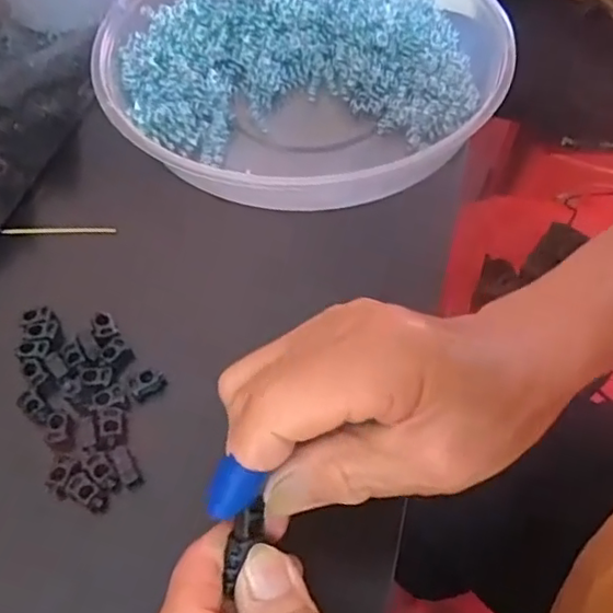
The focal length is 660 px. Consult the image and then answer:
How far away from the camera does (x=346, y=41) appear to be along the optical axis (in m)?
0.414

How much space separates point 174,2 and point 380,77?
0.450 ft

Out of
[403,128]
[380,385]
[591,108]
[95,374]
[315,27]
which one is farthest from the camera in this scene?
[591,108]

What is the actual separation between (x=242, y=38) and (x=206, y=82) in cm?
4.2

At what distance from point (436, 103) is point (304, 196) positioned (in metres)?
0.104

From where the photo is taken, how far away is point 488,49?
400mm

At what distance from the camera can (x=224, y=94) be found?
397 millimetres

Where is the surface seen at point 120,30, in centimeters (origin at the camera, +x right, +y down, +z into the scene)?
(-11.0, -16.5, 40.3)

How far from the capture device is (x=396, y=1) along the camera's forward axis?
41.4cm

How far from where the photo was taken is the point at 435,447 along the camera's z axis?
0.639 feet

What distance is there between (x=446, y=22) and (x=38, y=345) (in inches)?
12.06

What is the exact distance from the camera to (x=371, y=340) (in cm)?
19.1

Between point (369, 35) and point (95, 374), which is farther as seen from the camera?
point (369, 35)

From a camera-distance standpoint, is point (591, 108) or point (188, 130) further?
point (591, 108)

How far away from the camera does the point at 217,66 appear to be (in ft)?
1.330

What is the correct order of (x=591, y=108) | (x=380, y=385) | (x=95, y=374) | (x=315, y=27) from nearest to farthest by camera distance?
1. (x=380, y=385)
2. (x=95, y=374)
3. (x=315, y=27)
4. (x=591, y=108)

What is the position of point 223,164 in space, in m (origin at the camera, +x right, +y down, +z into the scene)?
(-0.046, -0.080, 0.375)

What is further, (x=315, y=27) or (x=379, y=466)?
(x=315, y=27)

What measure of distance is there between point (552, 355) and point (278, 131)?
0.232 metres

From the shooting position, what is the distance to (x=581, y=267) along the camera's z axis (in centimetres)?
26.6

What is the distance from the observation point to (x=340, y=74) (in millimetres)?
407

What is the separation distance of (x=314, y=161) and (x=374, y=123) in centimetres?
4.5

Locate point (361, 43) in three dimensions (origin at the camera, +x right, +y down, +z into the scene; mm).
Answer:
(35, -165, 410)
